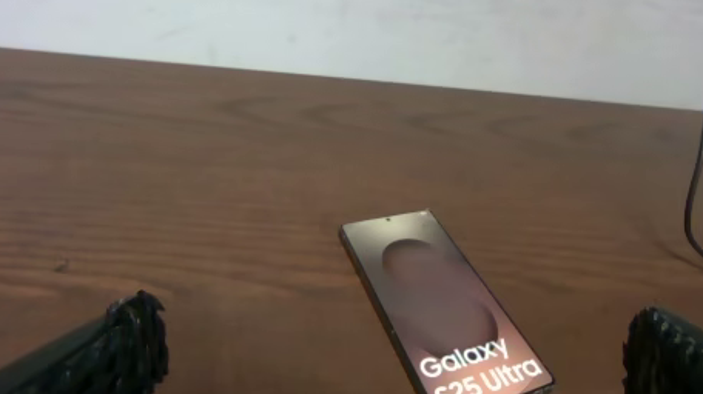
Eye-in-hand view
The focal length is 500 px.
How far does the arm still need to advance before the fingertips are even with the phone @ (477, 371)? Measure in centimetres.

12.6

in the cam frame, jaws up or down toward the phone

down

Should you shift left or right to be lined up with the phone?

right

